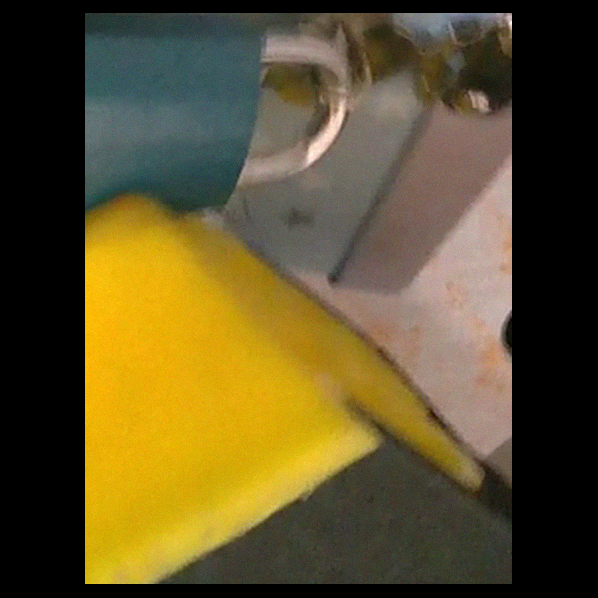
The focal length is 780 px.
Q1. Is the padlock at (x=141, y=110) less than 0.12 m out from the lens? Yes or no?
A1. Yes

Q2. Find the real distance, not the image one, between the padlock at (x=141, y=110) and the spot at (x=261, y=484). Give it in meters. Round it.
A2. 0.04 m

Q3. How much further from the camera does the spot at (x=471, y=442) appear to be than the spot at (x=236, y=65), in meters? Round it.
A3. 0.58 m

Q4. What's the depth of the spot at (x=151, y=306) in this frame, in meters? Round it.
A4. 0.08 m

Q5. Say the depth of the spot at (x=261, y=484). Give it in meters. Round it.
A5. 0.08 m

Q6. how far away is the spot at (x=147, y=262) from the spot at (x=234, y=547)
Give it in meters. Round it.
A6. 0.03 m

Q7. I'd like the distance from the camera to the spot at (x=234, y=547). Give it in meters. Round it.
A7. 0.08 m

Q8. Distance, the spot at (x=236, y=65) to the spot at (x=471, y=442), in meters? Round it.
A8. 0.62 m

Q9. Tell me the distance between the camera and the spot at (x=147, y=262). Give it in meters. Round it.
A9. 0.08 m

